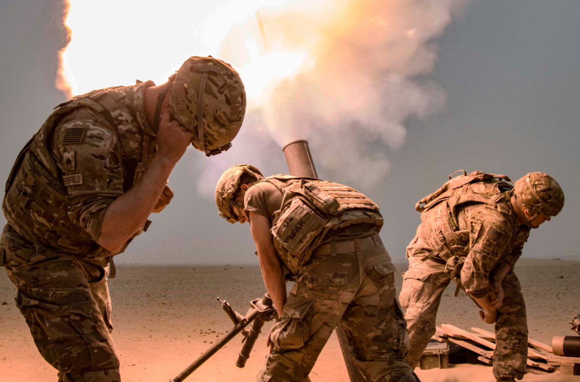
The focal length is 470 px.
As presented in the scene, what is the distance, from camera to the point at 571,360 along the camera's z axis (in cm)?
489

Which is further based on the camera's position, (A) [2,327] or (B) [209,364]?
(A) [2,327]

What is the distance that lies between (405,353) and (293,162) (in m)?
1.99

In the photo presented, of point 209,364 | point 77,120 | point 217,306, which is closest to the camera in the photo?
point 77,120

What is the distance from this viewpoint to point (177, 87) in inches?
77.9

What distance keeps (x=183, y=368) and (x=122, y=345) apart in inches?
65.7

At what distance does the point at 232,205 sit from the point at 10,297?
35.0ft

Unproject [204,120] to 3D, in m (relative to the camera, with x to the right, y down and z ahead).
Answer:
(-0.37, -0.30, 2.00)

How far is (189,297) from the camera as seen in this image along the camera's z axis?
13.7 meters

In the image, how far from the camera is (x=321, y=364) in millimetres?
5459

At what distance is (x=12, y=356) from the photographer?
5.28 metres

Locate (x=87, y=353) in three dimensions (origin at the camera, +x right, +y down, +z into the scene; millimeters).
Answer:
(-759, 609, 1753)

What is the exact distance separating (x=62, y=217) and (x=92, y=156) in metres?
0.31

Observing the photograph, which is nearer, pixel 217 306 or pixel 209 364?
pixel 209 364

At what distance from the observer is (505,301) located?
14.6ft

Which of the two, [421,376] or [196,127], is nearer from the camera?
[196,127]

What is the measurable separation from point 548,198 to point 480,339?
212 centimetres

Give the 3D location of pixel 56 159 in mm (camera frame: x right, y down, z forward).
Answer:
(-926, -123, 1854)

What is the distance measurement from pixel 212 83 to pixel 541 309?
438 inches

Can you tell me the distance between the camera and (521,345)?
4.37m

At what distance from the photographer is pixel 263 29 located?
280 inches

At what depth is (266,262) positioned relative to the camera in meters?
2.84

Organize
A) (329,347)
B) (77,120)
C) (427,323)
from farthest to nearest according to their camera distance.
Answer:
(329,347), (427,323), (77,120)
